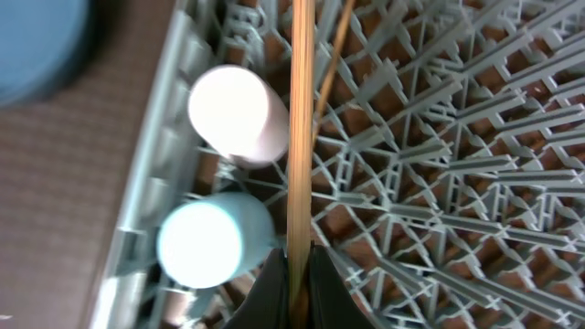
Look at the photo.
Of pixel column 275, row 272 and pixel column 535, row 187, is the latter farther from the camera?
A: No B: Yes
B
How far is pixel column 342, row 177 from where the picture was taken?
A: 30 centimeters B: 19 centimeters
A
How far back from the lens is pixel column 186, row 174?
A: 28 centimeters B: 46 centimeters
A
How far is pixel column 535, row 187 to pixel column 16, row 136?
A: 86 centimeters B: 53 centimeters C: 138 centimeters D: 223 centimeters
B
Depth of pixel column 384, row 15 from the viewer?
A: 71 centimeters B: 31 centimeters C: 47 centimeters D: 108 centimeters
B
Report the depth value at pixel column 449, row 161.
A: 57 centimeters B: 30 centimeters
B
what depth is pixel column 16, row 136 at
A: 58 centimeters B: 29 centimeters
B
